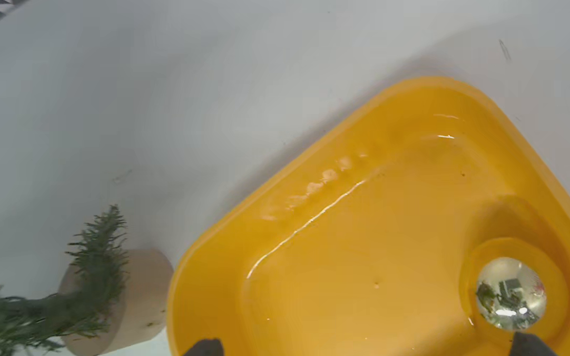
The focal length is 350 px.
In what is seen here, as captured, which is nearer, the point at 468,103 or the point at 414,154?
the point at 468,103

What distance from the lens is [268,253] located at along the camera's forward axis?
289 mm

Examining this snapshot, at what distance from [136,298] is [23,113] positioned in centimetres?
29.8

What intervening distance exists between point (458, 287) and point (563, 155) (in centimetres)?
10.5

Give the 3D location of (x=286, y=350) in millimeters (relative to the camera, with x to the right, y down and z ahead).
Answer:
(4, 118, 271)

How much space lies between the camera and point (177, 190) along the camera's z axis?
1.122 feet

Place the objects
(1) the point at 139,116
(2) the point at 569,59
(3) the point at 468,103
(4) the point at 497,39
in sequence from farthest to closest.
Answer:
(1) the point at 139,116 > (4) the point at 497,39 > (2) the point at 569,59 > (3) the point at 468,103

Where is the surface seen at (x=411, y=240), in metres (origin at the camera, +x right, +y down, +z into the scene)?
(0.089, 0.040, 0.240)

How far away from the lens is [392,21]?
10.66 inches

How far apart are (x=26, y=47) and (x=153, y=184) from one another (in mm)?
283

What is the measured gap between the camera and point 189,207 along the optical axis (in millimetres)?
332

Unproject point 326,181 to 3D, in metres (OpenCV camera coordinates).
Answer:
(0.032, 0.002, 0.254)

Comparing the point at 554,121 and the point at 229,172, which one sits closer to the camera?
the point at 554,121

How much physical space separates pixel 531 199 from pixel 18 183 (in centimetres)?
50.5

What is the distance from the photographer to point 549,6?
0.22 m

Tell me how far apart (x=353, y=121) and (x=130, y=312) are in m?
0.22

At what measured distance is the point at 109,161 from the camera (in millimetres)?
386

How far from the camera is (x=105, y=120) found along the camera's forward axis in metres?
0.40

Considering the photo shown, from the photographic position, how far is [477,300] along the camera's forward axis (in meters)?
0.19

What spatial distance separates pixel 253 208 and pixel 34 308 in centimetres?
13.8

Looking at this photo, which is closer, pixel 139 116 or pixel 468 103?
pixel 468 103

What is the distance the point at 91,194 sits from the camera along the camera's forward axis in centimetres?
38.9

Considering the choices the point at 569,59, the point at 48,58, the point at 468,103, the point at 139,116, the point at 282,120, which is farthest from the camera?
the point at 48,58
